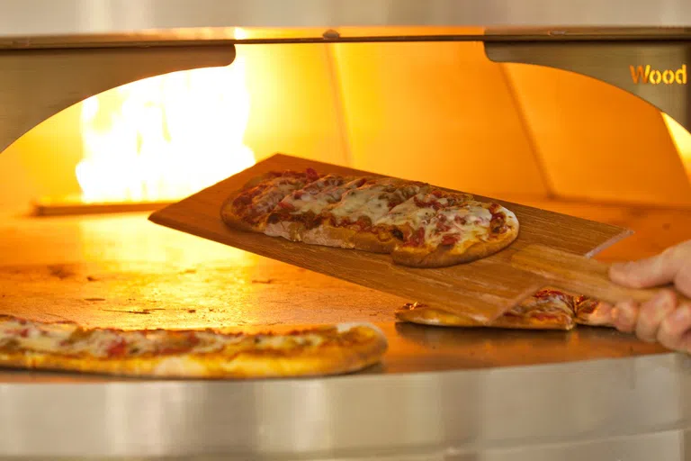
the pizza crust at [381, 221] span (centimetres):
28
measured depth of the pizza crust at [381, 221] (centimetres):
130
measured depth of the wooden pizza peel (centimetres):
118
